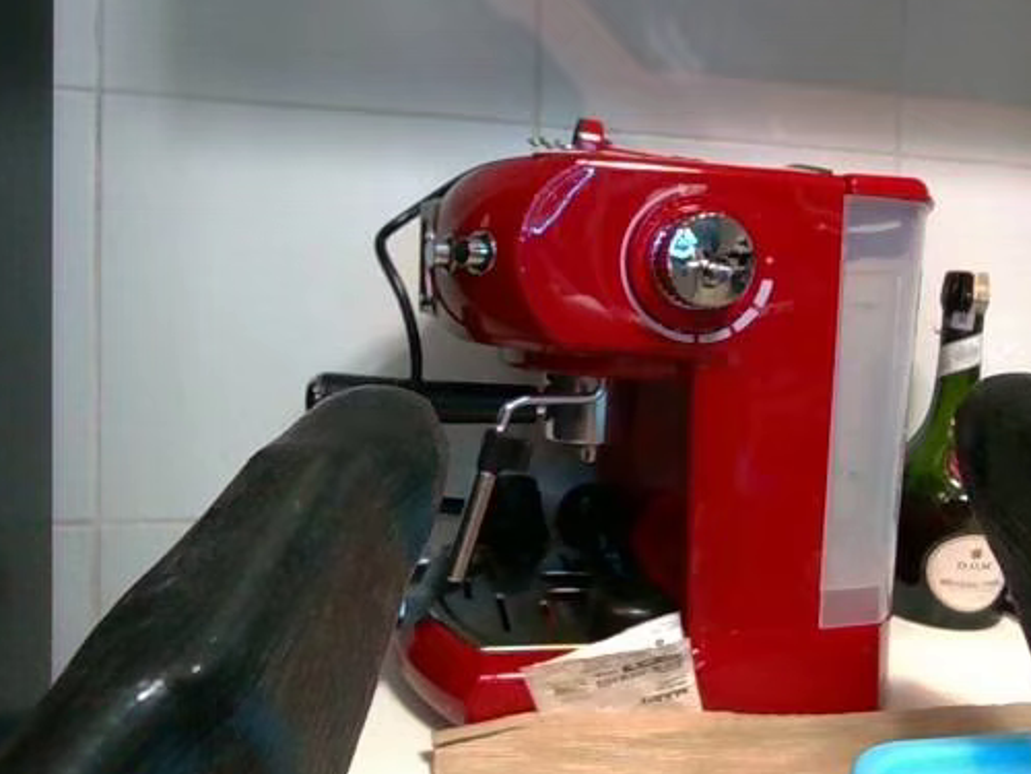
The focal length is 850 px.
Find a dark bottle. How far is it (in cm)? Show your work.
Pixel: (947, 570)
Edges: (948, 273), (948, 626)
Apparent size = 626 − 273 = 353 px
Actual size ≈ 23.7 cm
Distance = focal length × actual size / apparent size = 850 × 23.7 / 353 = 57.1 cm
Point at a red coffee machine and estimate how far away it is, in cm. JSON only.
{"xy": [714, 316], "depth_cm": 39.3}
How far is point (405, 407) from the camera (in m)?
0.09
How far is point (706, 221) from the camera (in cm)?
38.9
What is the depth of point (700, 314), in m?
0.39
